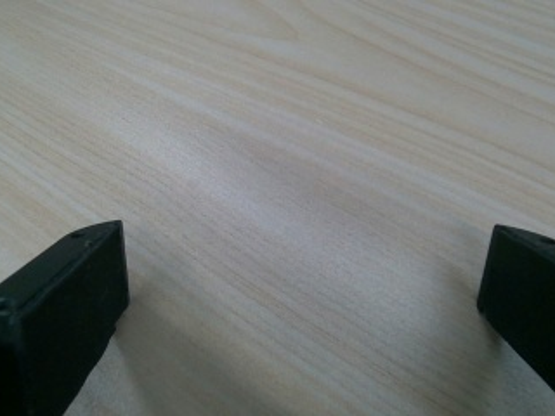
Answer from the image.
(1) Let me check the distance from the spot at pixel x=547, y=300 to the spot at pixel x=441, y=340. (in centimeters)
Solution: approx. 3.6 cm
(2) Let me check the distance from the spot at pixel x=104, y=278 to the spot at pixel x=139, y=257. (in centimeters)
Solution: approx. 3.1 cm
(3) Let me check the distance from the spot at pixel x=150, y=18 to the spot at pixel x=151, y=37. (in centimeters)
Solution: approx. 1.2 cm
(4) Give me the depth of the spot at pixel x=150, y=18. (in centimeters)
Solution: approx. 14.9 cm
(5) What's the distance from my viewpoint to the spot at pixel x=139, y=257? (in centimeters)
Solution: approx. 10.3 cm
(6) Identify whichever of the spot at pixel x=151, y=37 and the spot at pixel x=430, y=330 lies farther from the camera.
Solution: the spot at pixel x=151, y=37
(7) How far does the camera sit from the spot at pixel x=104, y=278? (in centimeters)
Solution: approx. 7.3 cm
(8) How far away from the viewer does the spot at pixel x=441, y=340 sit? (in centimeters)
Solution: approx. 9.5 cm
